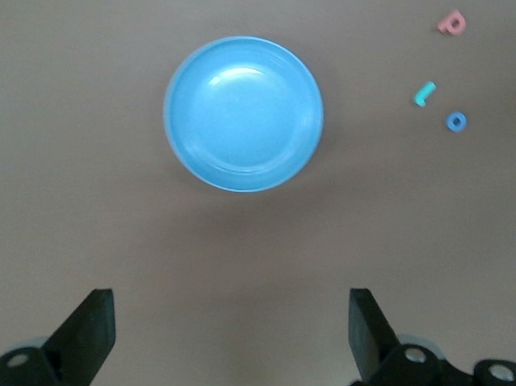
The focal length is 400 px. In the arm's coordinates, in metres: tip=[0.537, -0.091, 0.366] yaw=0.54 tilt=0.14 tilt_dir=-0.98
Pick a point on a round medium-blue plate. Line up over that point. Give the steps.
Round medium-blue plate: pixel (244, 115)
Going straight down, the gripper lands at: (247, 130)
Error right in the picture: about -0.004 m
Error up in the picture: about 0.020 m
Picture right, in the arm's axes = (cos(yaw), sin(yaw)) = (cos(0.54), sin(0.54)) = (0.858, 0.514)
Picture up, in the arm's axes = (-sin(yaw), cos(yaw)) = (-0.514, 0.858)
Move = error right * picture right + error up * picture up = -0.004 * (0.858, 0.514) + 0.020 * (-0.514, 0.858) = (-0.014, 0.015) m
Target = tip + move = (0.537, -0.091) + (-0.014, 0.015) = (0.523, -0.076) m
Distance to move = sqrt((-0.014)^2 + 0.015^2) = 0.021 m
Lined up already (within 0.02 m)? 0.021 >= 0.02, so no
